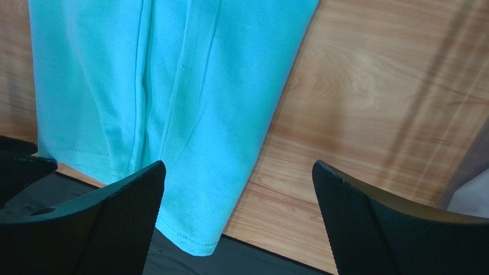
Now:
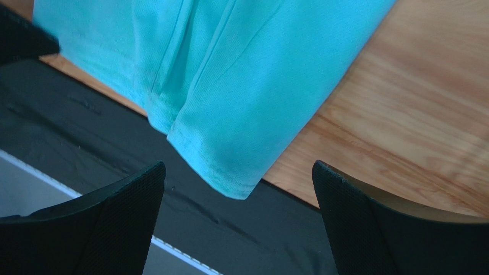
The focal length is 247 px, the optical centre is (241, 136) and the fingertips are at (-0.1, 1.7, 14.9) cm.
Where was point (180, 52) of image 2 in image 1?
[144, 152]
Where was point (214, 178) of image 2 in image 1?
[182, 243]
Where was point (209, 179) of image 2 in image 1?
[179, 244]
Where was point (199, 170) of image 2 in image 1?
[171, 238]
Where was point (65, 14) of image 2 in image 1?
[59, 137]
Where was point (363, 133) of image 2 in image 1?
[289, 191]
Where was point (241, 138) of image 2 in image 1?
[196, 209]
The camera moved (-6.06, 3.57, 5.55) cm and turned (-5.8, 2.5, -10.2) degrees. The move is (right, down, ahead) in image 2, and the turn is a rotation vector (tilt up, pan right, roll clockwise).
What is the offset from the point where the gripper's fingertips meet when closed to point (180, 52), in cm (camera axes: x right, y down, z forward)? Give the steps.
Same point in image 1: (144, 152)
Lens distortion: small
Without the rotation = (144, 152) rotated by (5.8, -2.5, 10.2) degrees = (132, 108)
Parallax in y = 108 - 52 = 56 px
Pixels from centre = 108 - 136 = -28 px
Depth = (focal length * move down - pixels from centre * move ahead) / parallax = (247 * 3.57 - (-28) * 5.55) / 56 = (881.79 - (-155.4)) / 56 = 1037.19 / 56 = 18.5 cm
Right of the camera = (x - centre x) * depth / focal length = (180 - 241) * 18.5 / 247 = -4.6 cm
Down from the camera = (y - centre y) * depth / focal length = (52 - 136) * 18.5 / 247 = -6.3 cm
From the fingertips = (right, down, depth) - fingertips = (-4.6, -6.3, 18.5) - (-0.1, 1.7, 14.9) = (-4.5, -8.0, 3.6) cm
Between the fingers? no
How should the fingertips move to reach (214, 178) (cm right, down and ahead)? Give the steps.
Same point in image 1: (182, 243)
Lens distortion: small
Without the rotation = (182, 243) rotated by (5.8, -2.5, 10.2) degrees = (157, 203)
Parallax in x = 157 - 214 = -57 px
Pixels from centre = 157 - 241 = -84 px
Depth = (focal length * move right - pixels from centre * move ahead) / parallax = (247 * (-6.06) - (-84) * 5.55) / (-57) = (-1496.82 - (-466.2)) / (-57) = -1030.62 / (-57) = 18.1 cm
Right of the camera = (x - centre x) * depth / focal length = (214 - 241) * 18.1 / 247 = -2.0 cm
Down from the camera = (y - centre y) * depth / focal length = (178 - 136) * 18.1 / 247 = 3.1 cm
From the fingertips = (right, down, depth) - fingertips = (-2.0, 3.1, 18.1) - (-0.1, 1.7, 14.9) = (-1.9, 1.4, 3.2) cm
Between the fingers? no
